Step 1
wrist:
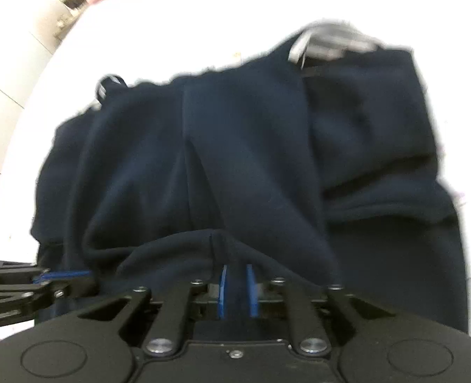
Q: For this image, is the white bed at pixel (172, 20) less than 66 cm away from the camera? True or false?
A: true
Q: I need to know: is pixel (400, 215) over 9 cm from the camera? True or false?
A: true
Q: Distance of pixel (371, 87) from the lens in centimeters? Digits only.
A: 20.2
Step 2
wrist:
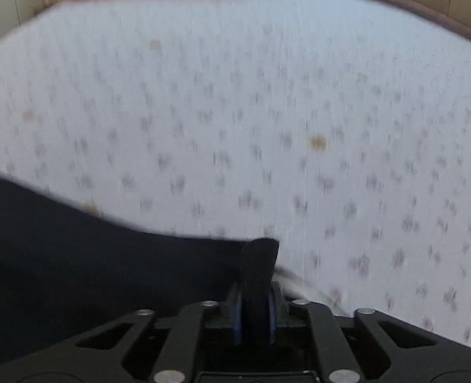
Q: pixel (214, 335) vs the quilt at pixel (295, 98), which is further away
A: quilt at pixel (295, 98)
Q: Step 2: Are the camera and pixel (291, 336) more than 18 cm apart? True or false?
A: false
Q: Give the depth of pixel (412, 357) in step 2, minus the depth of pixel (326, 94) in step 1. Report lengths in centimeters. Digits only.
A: -16.3
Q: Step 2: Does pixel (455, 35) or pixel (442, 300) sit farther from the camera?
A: pixel (455, 35)
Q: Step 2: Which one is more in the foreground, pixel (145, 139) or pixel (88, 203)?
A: pixel (88, 203)
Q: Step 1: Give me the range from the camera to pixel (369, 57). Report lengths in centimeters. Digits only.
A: 22.0
